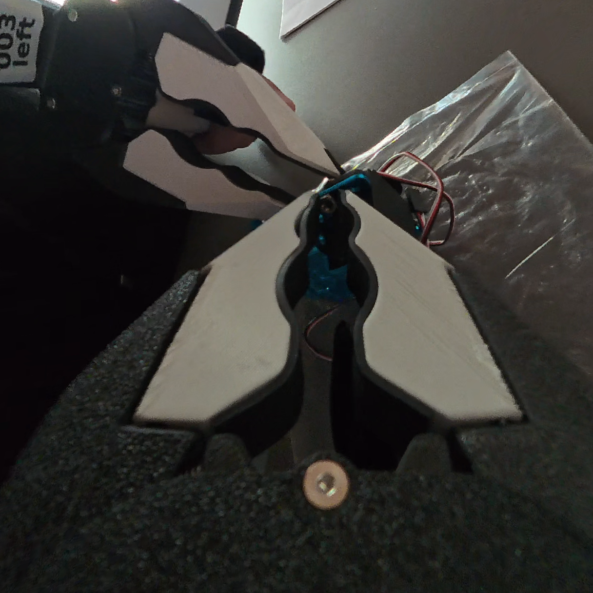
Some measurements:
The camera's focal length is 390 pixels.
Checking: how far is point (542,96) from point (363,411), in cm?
16.7 centimeters.
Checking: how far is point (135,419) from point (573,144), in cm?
17.9 centimeters.
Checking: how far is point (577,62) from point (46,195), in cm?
29.8 centimeters.
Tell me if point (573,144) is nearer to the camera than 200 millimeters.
Yes.
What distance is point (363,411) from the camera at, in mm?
79 millimeters.
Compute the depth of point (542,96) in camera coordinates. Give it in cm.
15.6 centimeters.
